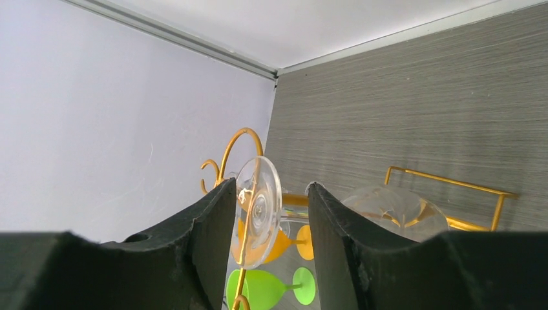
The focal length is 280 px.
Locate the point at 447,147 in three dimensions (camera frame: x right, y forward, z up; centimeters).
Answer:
(25.6, 41.3, 1.3)

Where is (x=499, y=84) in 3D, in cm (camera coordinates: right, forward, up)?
(30.1, 37.2, 9.7)

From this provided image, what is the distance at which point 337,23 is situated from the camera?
1.775 feet

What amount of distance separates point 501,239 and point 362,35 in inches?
24.02

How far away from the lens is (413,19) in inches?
18.88

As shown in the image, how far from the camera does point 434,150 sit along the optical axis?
0.427 meters

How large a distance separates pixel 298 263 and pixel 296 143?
11.31 inches

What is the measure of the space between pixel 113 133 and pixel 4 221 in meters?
0.276

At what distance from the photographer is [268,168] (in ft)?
0.570

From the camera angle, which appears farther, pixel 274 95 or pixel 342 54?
pixel 274 95

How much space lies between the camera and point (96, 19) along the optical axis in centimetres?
63.0

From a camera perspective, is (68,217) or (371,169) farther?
(68,217)

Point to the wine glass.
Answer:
[258, 210]

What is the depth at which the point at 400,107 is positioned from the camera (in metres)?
0.488

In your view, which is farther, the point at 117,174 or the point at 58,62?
the point at 117,174

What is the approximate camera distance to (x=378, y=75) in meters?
0.537

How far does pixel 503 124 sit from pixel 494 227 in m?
0.133

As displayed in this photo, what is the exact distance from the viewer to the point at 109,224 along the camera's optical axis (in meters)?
0.688
